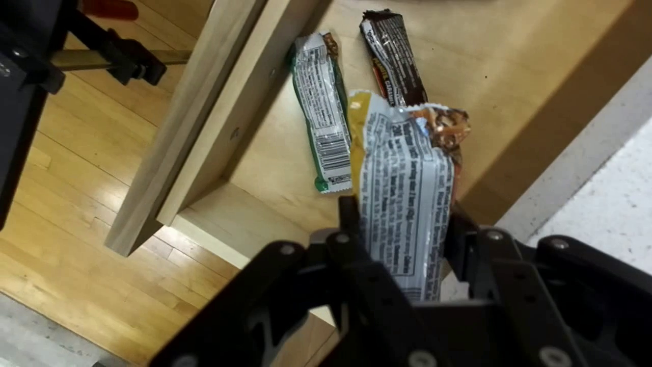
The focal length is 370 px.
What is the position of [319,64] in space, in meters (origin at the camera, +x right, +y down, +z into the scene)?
(-0.008, -0.096, 0.304)

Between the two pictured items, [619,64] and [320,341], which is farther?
[320,341]

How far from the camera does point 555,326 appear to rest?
0.258 ft

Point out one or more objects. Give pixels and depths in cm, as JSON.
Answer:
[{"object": "green bar", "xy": [323, 111], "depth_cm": 31.3}, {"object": "dark brown bar", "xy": [395, 56], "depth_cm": 28.7}, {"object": "yellow-and-silver bar", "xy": [407, 173], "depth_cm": 14.3}]

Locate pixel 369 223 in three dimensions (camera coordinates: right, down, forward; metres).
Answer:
(0.016, 0.016, 0.149)

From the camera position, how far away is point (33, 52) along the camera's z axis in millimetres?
245

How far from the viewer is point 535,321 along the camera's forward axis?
8.1cm

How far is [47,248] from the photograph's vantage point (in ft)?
4.280

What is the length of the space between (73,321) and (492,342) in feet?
5.638

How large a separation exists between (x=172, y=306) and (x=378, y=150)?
1.373m

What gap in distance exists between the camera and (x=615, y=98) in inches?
7.82

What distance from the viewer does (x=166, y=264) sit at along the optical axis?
125.7 centimetres

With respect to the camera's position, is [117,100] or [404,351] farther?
[117,100]

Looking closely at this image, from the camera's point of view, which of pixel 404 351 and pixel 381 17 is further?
pixel 381 17

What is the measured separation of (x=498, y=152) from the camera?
33.2cm

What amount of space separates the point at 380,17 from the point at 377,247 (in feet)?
0.659

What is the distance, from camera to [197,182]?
0.920 ft

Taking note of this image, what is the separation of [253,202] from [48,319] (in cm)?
150.8
